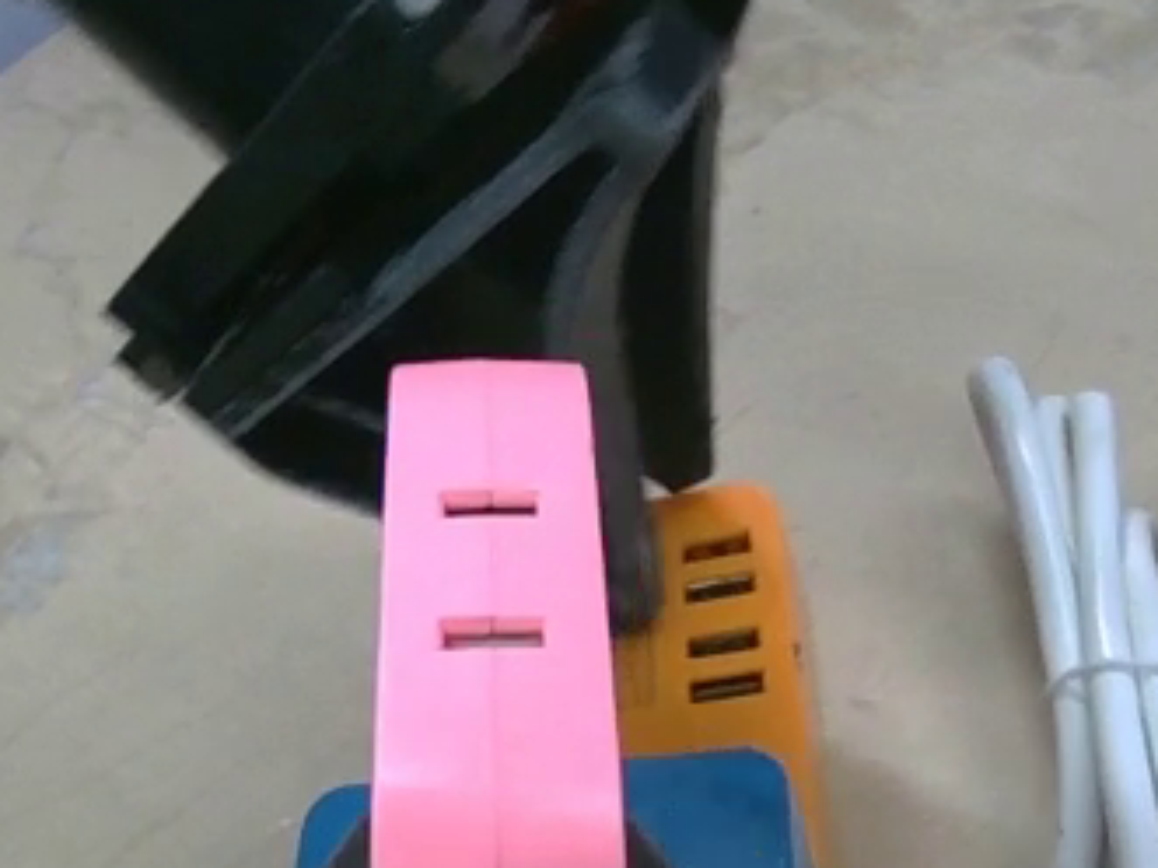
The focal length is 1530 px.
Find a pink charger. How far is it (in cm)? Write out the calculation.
Pixel: (502, 862)
Edge pixels: (372, 796), (620, 796)
Apparent size = 620 - 372 = 248 px
Actual size ≈ 1.6 cm
Depth = focal length · actual size / apparent size = 1530 · 1.6 / 248 = 9.9 cm
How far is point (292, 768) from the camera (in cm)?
30.9
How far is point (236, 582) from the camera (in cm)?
34.8
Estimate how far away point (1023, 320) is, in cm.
33.2
